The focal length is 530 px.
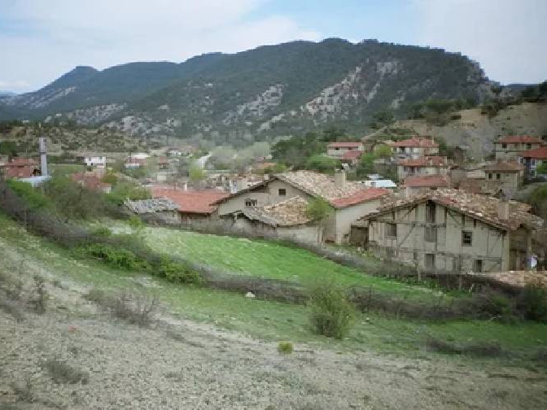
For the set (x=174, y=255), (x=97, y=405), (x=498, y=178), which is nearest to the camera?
(x=97, y=405)

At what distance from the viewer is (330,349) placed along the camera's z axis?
427 inches

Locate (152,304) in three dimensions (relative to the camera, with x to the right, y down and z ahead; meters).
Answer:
(-2.53, 2.09, 11.07)

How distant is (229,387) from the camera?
7154 mm

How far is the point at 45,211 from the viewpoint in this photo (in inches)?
793

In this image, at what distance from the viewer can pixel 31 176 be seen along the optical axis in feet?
98.1

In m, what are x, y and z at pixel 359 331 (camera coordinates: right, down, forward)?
(2.20, 3.25, 13.53)

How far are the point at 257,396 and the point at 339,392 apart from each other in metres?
1.16

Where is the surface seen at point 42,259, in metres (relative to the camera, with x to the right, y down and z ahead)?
(-7.07, 1.66, 16.18)

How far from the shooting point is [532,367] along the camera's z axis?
305 inches

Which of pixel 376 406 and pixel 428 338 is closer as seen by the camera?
pixel 376 406

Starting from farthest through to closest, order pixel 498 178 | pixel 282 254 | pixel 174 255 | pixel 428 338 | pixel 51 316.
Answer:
1. pixel 498 178
2. pixel 282 254
3. pixel 174 255
4. pixel 428 338
5. pixel 51 316

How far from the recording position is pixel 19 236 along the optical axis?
17855 millimetres

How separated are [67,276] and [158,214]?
51.2ft

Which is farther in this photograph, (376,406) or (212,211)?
(212,211)

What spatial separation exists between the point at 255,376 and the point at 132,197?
25.3 meters

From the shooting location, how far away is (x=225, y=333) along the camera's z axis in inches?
456

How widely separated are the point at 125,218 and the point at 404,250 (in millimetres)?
14043

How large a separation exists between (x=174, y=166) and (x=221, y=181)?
18.9 meters

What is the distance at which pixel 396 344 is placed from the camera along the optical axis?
1201 centimetres

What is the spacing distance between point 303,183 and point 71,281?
62.2 ft

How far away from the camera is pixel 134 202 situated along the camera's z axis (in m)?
29.8
